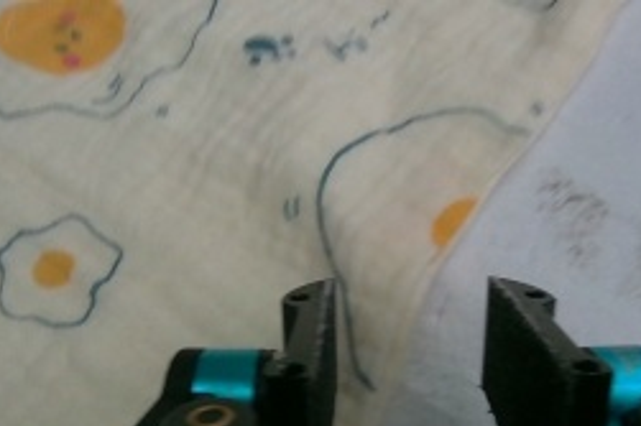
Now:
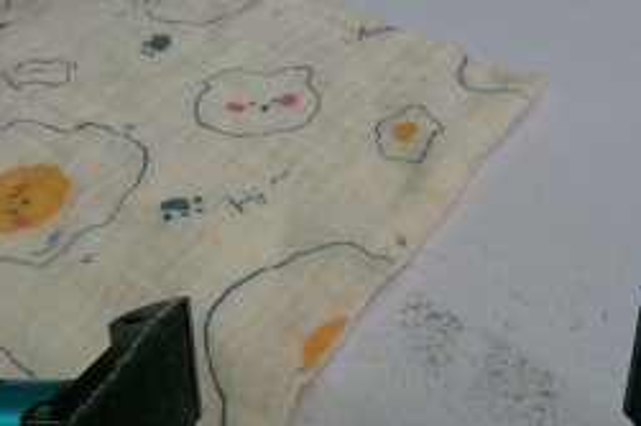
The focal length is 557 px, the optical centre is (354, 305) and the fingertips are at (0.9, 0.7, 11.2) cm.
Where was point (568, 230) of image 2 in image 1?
out of view
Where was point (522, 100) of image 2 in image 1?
out of view
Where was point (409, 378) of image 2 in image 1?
[552, 270]
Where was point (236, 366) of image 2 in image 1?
[357, 247]
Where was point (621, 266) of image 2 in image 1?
out of view
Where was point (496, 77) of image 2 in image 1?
out of view
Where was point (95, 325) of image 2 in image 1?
[183, 193]
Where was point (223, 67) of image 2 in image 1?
out of view
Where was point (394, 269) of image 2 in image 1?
[529, 143]
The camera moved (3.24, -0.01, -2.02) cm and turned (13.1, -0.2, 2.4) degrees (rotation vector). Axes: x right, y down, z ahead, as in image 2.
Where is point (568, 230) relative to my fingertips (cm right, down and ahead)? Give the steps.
In image 1: out of view, so can't triangulate
Depth by eye ≈ 18.3 cm
Right of the camera = (x − centre x) × depth ÷ focal length = (568 − 354) × 18.3 ÷ 557 = 7.0 cm
Down from the camera = (y − centre y) × depth ÷ focal length = (230 − 305) × 18.3 ÷ 557 = -2.5 cm
From the fingertips = (right, down, depth) − fingertips = (7.0, -2.5, 18.3) − (0.9, 0.7, 11.2) = (6.1, -3.2, 7.1) cm
Would the fingertips close on that exact spot? no
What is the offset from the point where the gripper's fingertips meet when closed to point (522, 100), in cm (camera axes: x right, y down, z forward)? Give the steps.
In image 1: out of view, so can't triangulate
Depth by eye ≈ 23.0 cm
Right of the camera = (x − centre x) × depth ÷ focal length = (522 − 354) × 23.0 ÷ 557 = 6.9 cm
Down from the camera = (y − centre y) × depth ÷ focal length = (100 − 305) × 23.0 ÷ 557 = -8.5 cm
From the fingertips = (right, down, depth) − fingertips = (6.9, -8.5, 23.0) − (0.9, 0.7, 11.2) = (6.0, -9.2, 11.8) cm
Would the fingertips close on that exact spot? no
